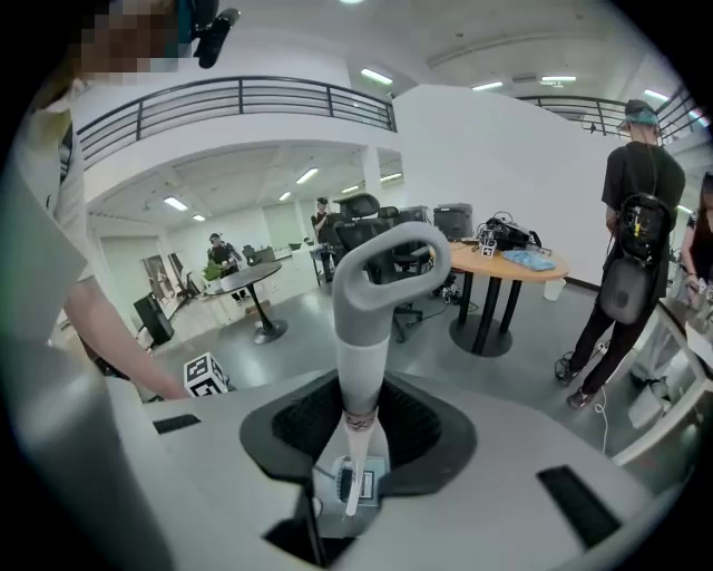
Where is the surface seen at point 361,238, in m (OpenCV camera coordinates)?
(0.012, -0.333, 1.144)

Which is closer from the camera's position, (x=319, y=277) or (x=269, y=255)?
(x=319, y=277)

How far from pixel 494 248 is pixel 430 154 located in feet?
9.937

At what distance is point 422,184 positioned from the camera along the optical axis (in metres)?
3.078

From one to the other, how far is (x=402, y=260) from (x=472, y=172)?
83.32 inches

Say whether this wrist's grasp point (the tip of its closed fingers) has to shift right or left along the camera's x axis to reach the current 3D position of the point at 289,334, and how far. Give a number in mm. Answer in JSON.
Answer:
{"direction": "left", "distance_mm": 775}

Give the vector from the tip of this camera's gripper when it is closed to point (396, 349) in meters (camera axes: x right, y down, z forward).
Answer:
(0.310, 0.479, 1.235)

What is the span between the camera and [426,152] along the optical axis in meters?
2.713

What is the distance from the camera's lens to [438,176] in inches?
108.10

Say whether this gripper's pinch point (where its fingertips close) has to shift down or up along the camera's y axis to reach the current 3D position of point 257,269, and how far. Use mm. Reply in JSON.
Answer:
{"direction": "up", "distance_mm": 230}

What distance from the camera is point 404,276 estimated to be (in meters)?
1.554

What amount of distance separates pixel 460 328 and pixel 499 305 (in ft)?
2.226

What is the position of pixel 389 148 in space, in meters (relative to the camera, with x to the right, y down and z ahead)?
(0.628, -2.921, 2.979)

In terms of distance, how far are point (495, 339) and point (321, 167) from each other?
5.057 metres

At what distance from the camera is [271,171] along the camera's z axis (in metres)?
3.274

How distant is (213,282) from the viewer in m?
1.212

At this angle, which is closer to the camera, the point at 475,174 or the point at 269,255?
the point at 475,174

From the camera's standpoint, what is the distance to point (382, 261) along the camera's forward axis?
1.196 m

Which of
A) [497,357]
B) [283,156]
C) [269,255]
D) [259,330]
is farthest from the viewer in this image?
[269,255]

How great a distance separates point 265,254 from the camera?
18.994 ft

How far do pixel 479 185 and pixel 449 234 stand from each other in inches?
41.81

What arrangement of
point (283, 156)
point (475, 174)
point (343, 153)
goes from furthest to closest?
point (343, 153)
point (283, 156)
point (475, 174)

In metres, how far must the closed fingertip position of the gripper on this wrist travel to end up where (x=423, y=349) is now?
1.376

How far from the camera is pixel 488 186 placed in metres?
2.121

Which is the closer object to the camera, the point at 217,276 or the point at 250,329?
the point at 217,276

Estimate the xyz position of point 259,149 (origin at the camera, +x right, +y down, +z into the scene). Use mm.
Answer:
(-1809, -2442, 2263)

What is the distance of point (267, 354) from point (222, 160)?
3368 millimetres
